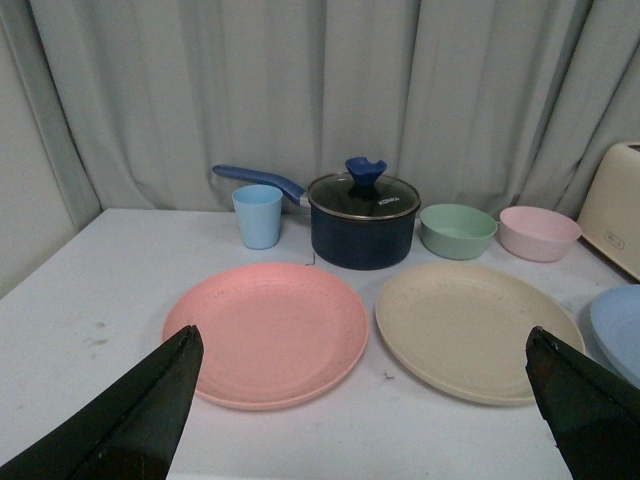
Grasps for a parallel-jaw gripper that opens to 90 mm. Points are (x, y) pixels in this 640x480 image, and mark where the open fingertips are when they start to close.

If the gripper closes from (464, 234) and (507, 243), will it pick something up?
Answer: Yes

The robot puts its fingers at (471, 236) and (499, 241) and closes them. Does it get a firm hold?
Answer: Yes

